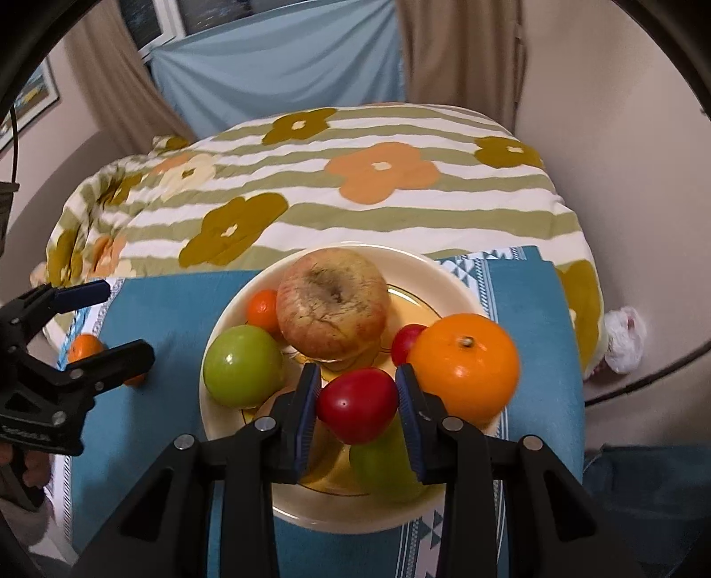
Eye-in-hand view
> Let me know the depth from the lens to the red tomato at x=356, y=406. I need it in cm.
Around 9.4 cm.
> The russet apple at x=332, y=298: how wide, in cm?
roughly 6.6 cm
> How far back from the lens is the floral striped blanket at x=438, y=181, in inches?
I'd say 23.1 in.
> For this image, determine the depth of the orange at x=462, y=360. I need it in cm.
Roughly 11.5 cm.
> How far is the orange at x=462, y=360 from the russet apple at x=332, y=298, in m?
About 0.076 m, straight-line.
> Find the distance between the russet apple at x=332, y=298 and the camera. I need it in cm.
Somewhere near 15.0 cm.
